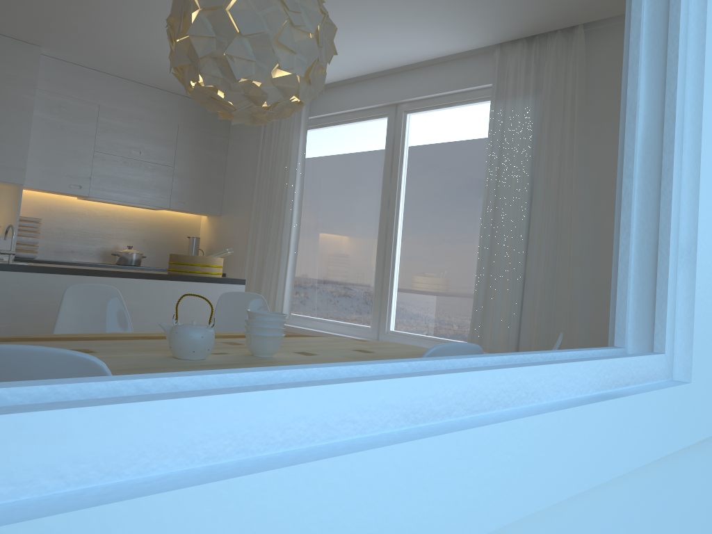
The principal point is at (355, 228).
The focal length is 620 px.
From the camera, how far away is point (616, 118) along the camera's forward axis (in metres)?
3.68

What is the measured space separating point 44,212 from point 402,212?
131 inches

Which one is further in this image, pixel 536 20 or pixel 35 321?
pixel 536 20

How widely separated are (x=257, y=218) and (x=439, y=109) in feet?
7.15

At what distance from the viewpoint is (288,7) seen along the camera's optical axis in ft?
6.97

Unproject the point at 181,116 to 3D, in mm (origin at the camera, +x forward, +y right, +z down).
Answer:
(6217, -1760, -1128)

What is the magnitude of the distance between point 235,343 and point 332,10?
7.69ft

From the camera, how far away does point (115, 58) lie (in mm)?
5233

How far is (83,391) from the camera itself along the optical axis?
0.26m

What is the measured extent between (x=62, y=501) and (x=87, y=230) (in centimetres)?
626

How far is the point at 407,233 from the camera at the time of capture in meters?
4.83

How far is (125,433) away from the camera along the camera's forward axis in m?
0.23

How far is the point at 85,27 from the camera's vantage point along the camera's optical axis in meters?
4.56

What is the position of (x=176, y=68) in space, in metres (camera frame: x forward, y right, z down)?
(2.28, -0.67, -0.59)

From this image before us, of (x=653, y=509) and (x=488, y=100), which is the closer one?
(x=653, y=509)

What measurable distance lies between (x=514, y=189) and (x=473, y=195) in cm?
47

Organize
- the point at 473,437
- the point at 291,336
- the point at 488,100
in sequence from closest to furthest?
1. the point at 473,437
2. the point at 291,336
3. the point at 488,100

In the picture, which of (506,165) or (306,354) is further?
(506,165)

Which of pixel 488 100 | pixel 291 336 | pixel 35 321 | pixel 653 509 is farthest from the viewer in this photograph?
pixel 488 100

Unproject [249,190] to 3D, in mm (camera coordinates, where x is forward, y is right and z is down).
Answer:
(6232, -1074, -385)

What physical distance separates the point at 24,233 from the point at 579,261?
448 cm

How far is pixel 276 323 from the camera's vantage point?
2202 millimetres

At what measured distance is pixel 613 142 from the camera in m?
3.67
